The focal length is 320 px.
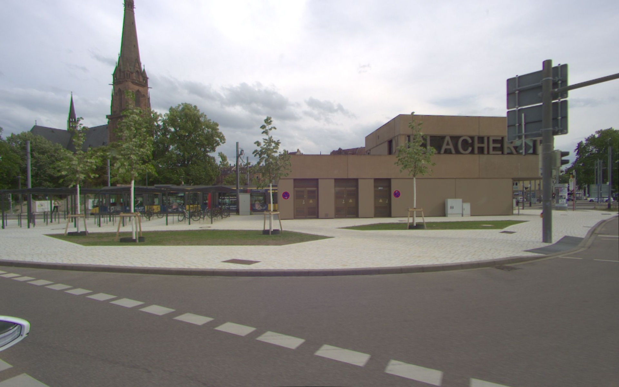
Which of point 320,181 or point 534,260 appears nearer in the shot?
point 534,260

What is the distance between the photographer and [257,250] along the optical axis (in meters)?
9.85

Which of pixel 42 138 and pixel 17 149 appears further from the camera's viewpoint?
pixel 42 138

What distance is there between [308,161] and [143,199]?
827 inches

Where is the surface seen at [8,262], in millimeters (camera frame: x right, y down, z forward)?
(-7622, 1528, 8001)

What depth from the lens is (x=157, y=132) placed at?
230 ft

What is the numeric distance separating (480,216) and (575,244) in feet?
44.5

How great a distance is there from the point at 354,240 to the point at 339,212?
11.7 metres

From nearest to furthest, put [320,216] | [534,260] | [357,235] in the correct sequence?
[534,260], [357,235], [320,216]

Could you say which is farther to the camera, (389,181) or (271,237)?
(389,181)

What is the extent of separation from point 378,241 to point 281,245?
3597 mm

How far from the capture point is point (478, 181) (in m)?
24.6

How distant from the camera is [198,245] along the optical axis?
36.9 feet

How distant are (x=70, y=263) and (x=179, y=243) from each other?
4656mm

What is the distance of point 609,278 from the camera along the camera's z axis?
20.4 feet

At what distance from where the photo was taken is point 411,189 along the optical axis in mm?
23990

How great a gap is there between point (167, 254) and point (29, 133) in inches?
3337

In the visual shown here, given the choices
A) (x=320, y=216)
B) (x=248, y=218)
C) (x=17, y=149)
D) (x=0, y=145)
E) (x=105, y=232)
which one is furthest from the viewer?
(x=17, y=149)

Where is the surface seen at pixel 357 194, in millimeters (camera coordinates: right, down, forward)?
(3591, -376, 23864)

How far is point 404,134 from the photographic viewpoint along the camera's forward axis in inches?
942

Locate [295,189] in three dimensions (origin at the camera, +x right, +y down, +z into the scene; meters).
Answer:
(-1.08, -0.74, 23.31)

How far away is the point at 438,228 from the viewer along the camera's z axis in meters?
17.0

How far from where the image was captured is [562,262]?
7919 millimetres
